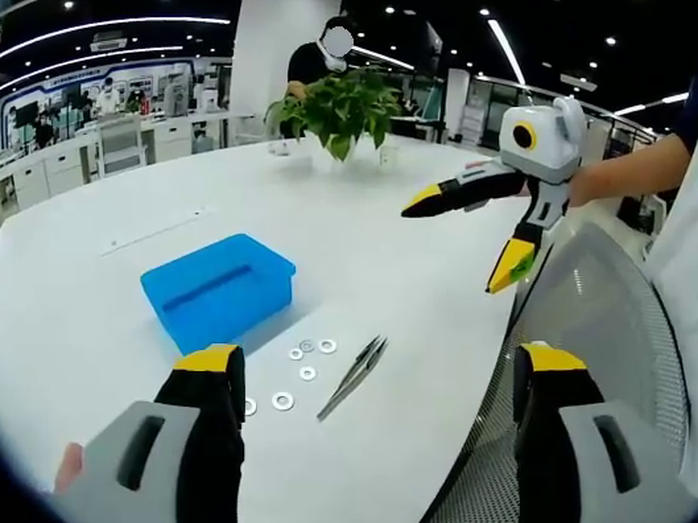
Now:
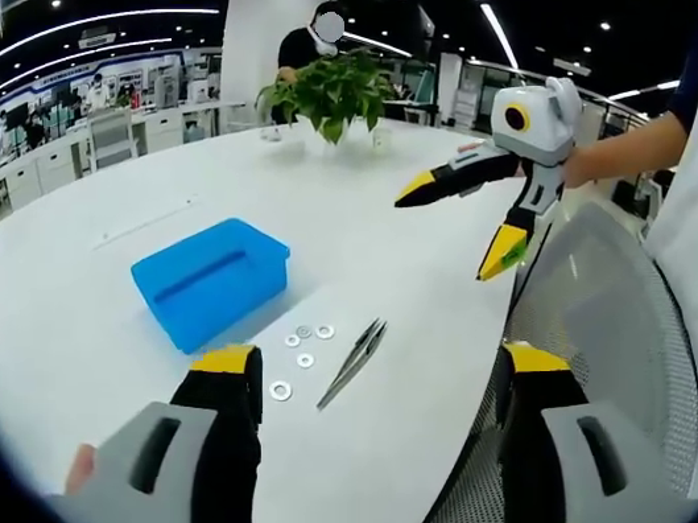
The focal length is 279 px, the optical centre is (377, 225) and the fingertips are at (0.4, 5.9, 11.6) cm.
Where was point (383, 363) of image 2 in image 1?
[383, 378]
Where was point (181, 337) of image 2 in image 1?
[188, 346]
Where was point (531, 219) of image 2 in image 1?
[538, 234]
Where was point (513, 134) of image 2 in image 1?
[520, 151]
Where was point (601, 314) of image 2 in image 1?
[598, 333]
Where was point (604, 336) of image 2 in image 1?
[601, 354]
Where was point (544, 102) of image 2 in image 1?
[551, 122]
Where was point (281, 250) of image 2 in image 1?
[287, 266]
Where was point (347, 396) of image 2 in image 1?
[346, 408]
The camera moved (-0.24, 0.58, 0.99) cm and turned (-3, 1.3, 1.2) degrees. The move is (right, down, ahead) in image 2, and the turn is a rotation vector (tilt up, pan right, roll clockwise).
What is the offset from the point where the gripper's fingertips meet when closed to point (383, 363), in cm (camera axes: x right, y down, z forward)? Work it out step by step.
In image 1: (383, 378)
Lens distortion: too large to triangulate
Depth by eye ≈ 24.3 cm
Right of the camera ≈ 0.5 cm
Down from the camera ≈ 13.2 cm
From the fingertips = (right, down, depth) - fingertips = (0.5, 13.2, 24.3) - (0.4, 5.9, 11.6) = (0.1, 7.3, 12.7) cm
Is that point where the fingertips would close? no
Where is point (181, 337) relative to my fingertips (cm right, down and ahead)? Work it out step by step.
In image 1: (188, 346)
Lens distortion: too large to triangulate
Depth by eye ≈ 19.2 cm
Right of the camera ≈ -17.8 cm
Down from the camera ≈ 10.2 cm
From the fingertips = (right, down, depth) - fingertips = (-17.8, 10.2, 19.2) - (0.4, 5.9, 11.6) = (-18.2, 4.3, 7.6) cm
Is that point where the fingertips would close? no
